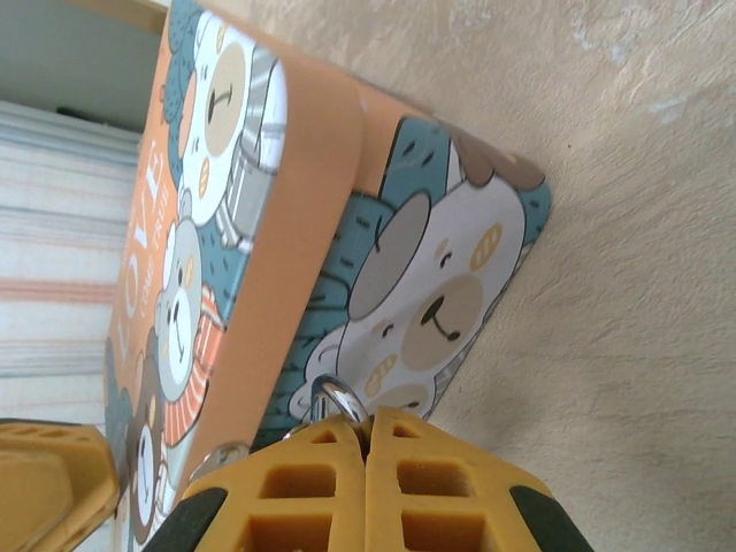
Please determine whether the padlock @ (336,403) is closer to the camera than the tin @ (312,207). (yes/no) No.
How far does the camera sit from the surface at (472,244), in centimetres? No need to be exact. About 10 centimetres from the camera.
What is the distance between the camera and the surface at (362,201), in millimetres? Roughly 76 millimetres from the viewpoint.
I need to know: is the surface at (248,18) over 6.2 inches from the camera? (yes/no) Yes.
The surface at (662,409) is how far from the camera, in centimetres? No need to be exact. Close to 9 centimetres.
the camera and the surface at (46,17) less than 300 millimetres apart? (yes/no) No.
